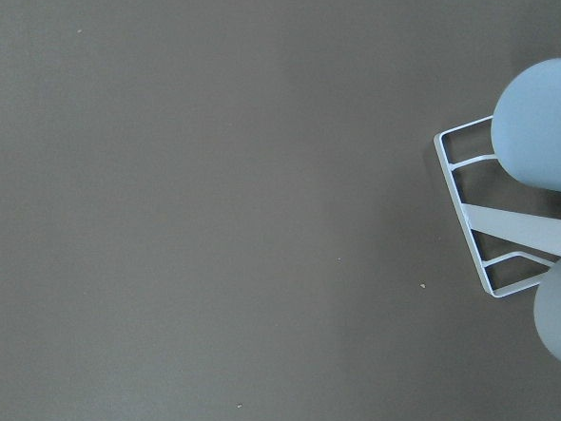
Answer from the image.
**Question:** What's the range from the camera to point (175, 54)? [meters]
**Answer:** Looking through the camera, point (175, 54) is about 0.35 m away.

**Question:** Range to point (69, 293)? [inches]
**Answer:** From the lens, point (69, 293) is about 14 in away.

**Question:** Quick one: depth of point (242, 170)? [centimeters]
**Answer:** Point (242, 170) is at a depth of 35 cm.

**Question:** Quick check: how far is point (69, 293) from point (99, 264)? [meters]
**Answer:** The direct distance between point (69, 293) and point (99, 264) works out to 0.04 m.

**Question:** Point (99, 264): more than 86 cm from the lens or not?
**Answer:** no

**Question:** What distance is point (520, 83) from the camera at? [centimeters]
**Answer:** Measured from the camera, point (520, 83) is 25 cm away.

